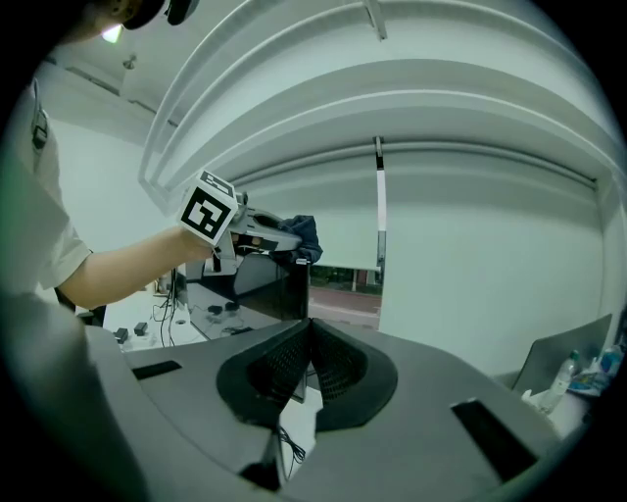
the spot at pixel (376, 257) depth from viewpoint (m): 0.611
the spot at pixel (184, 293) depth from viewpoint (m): 0.836
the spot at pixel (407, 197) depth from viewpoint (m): 0.564
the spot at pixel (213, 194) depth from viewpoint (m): 0.153
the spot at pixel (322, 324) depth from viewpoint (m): 0.101
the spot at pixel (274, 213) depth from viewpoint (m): 0.893
